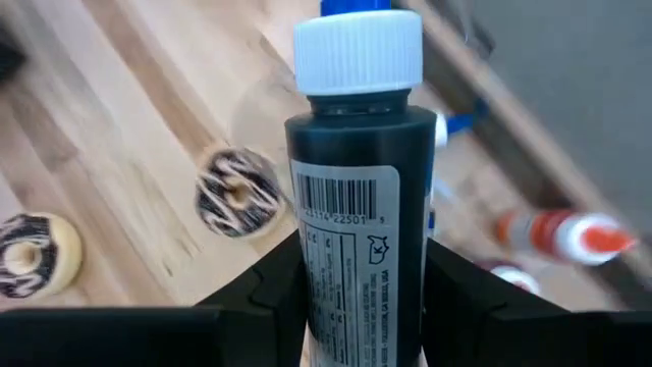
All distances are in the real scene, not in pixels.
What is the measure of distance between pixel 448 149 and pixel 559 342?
26.5 centimetres

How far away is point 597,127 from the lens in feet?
0.880

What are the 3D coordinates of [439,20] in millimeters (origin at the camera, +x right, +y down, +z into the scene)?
(101, -147, 294)

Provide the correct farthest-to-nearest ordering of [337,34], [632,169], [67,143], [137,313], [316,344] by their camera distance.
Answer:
[67,143] > [632,169] > [316,344] > [337,34] > [137,313]

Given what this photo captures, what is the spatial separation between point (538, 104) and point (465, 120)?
0.197ft

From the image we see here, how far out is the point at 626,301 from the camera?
0.262 metres

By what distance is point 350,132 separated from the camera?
62 mm

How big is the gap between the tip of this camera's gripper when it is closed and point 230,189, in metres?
0.200

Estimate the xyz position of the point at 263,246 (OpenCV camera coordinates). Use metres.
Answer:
(-0.058, 0.056, 0.306)

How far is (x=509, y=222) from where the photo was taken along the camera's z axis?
0.265 metres

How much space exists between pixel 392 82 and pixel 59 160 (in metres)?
0.402

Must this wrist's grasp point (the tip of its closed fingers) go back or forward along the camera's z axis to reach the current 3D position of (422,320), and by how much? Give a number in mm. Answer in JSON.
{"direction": "back", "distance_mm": 25}

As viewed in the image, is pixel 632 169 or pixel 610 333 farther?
pixel 632 169

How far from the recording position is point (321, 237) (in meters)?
0.073

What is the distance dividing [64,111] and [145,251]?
175 millimetres

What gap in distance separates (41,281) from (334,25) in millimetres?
375

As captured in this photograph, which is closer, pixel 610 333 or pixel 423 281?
pixel 610 333

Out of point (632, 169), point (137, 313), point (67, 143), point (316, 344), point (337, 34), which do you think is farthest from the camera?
point (67, 143)

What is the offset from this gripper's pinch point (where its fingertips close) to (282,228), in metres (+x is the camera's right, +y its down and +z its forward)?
(-0.051, 0.022, 0.195)

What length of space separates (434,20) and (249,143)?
203 mm

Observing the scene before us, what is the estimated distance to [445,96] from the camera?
293 mm

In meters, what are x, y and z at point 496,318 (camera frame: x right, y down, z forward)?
(0.029, 0.022, 0.055)

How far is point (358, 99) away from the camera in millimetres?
66

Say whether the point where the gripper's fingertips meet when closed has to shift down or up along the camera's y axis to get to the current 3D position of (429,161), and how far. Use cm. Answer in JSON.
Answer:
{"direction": "up", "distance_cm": 2.3}

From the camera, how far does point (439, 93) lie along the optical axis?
0.964 feet

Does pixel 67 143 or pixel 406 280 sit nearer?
pixel 406 280

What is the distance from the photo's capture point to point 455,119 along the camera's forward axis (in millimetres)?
279
